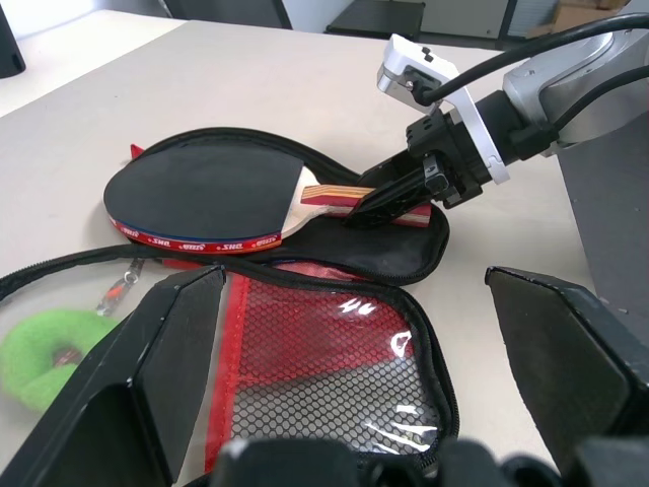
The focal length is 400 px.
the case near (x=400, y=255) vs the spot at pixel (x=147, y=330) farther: case near (x=400, y=255)
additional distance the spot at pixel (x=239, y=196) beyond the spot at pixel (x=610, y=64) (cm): 11.7
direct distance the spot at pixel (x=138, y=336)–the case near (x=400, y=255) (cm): 22.4
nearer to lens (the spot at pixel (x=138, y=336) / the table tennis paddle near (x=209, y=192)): spot at pixel (x=138, y=336)
